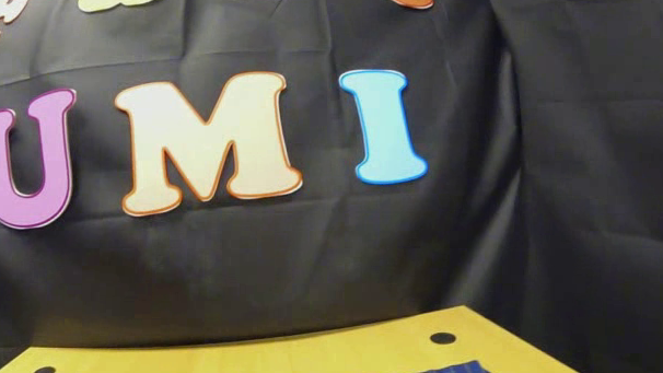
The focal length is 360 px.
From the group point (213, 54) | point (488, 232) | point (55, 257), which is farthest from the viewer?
point (488, 232)

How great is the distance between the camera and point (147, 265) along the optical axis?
65.3 centimetres

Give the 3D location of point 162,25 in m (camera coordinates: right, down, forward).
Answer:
(-0.385, -0.472, 0.710)

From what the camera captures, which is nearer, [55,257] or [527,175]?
[55,257]

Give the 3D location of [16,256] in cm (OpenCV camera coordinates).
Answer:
(-70.4, 13.8, 54.3)

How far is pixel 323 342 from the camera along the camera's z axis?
0.650 m

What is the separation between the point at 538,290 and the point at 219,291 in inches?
35.54

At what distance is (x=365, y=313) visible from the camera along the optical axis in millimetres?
771

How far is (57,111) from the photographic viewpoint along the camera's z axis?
582 millimetres

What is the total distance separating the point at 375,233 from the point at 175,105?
0.542 meters

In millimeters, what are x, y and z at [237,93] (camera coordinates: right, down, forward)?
(-196, -238, 733)

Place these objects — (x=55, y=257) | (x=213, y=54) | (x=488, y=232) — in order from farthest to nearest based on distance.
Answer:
(x=488, y=232)
(x=213, y=54)
(x=55, y=257)

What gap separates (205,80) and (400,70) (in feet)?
1.531

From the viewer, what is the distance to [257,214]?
71.6 cm

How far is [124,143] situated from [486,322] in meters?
0.888

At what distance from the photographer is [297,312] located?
0.727 meters

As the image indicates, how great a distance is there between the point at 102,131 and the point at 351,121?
0.549 m

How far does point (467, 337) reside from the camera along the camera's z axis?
60.7 centimetres

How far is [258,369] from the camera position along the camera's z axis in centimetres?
55.2

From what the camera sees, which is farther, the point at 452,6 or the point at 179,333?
the point at 452,6

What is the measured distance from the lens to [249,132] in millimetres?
731

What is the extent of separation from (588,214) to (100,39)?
1278 mm

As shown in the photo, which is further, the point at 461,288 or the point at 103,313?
the point at 461,288
